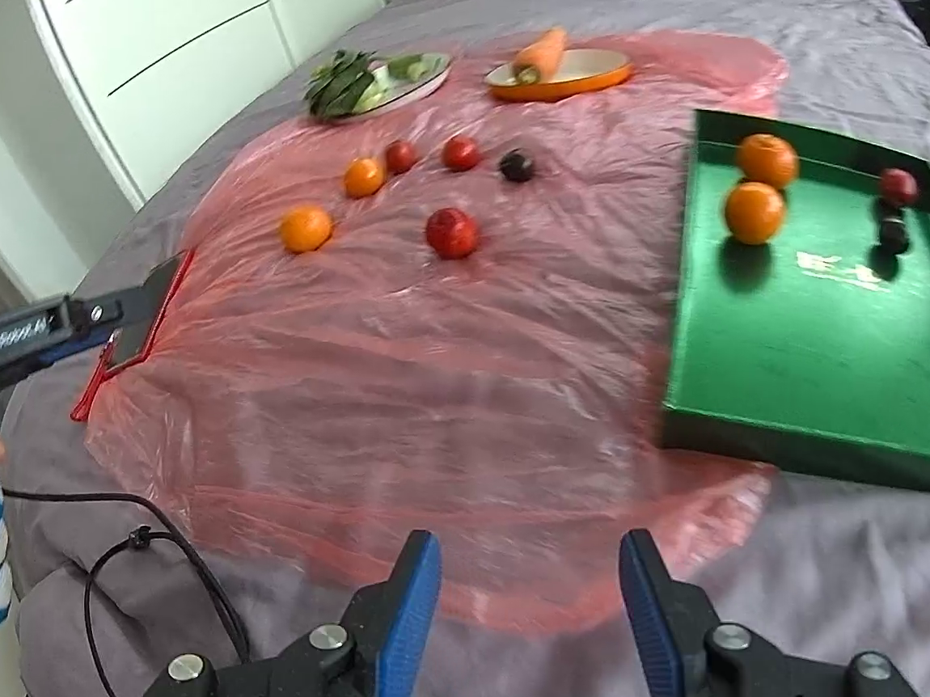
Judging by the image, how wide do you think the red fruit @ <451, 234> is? ~36 millimetres.
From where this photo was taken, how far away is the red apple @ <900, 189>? ~271 millimetres.
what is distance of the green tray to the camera ~229 millimetres.
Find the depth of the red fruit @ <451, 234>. ~310 millimetres.
